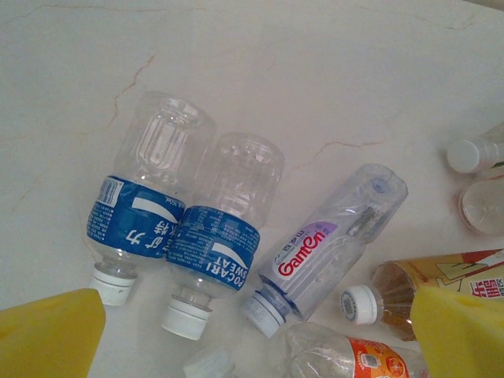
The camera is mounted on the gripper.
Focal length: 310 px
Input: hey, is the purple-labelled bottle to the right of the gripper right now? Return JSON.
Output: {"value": true}
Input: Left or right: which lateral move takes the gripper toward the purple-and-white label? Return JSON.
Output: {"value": "right"}
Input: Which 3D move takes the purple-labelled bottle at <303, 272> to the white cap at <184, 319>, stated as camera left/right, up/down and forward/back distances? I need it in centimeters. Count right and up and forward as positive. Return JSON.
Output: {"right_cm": -8.5, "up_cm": -2.7, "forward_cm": -2.1}
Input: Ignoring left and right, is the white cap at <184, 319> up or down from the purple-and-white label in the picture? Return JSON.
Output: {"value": "down"}
